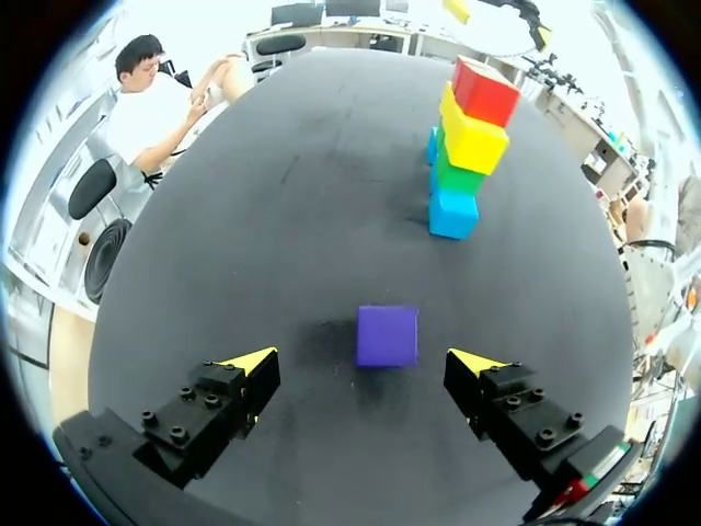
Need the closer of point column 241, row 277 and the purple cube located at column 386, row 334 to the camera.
The purple cube located at column 386, row 334
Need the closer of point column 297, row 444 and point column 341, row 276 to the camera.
Point column 297, row 444
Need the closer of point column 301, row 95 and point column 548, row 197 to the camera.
Point column 548, row 197
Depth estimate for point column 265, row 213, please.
About 6.9 in
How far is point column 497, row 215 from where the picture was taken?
About 7.5 in
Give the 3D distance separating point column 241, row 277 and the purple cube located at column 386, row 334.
About 4.3 in
